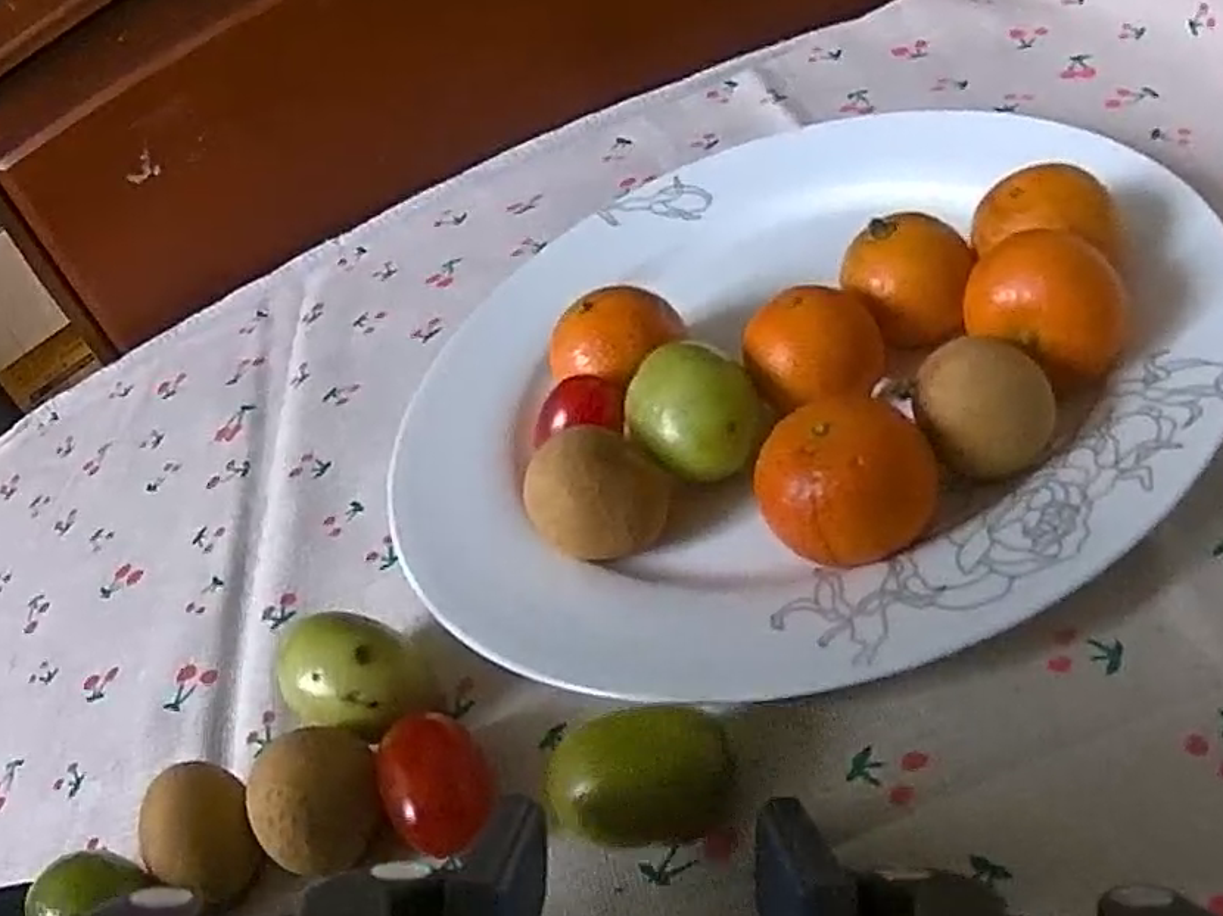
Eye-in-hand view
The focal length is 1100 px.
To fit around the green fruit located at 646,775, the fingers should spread 0.030 m.
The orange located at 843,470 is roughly 0.032 m across.
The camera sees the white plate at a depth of 0.200 m.
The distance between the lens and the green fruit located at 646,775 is 0.174 m.
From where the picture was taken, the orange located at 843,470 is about 0.189 m away.
